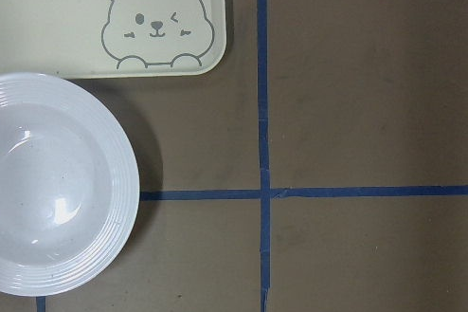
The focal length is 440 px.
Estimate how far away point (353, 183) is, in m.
0.466
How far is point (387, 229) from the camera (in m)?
0.469
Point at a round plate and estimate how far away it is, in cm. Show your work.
Position in the image: (39, 177)
Edges: (39, 74), (39, 295)
Apparent span = 295 - 74 = 221 px
Actual span ~ 22.1 cm
Depth = focal length * actual span / apparent span = 440 * 22.1 / 221 = 44.0 cm
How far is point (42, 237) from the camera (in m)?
0.467
